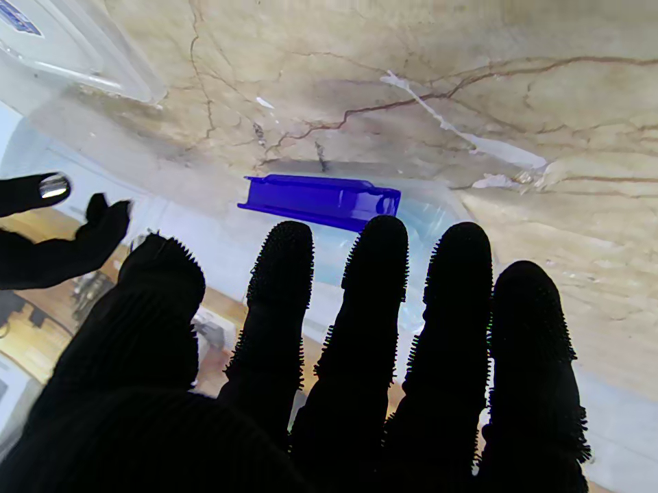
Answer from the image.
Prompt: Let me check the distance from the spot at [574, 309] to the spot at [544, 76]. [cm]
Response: 22.6 cm

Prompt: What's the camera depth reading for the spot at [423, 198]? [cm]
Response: 24.5 cm

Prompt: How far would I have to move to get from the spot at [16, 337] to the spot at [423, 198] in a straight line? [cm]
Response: 96.5 cm

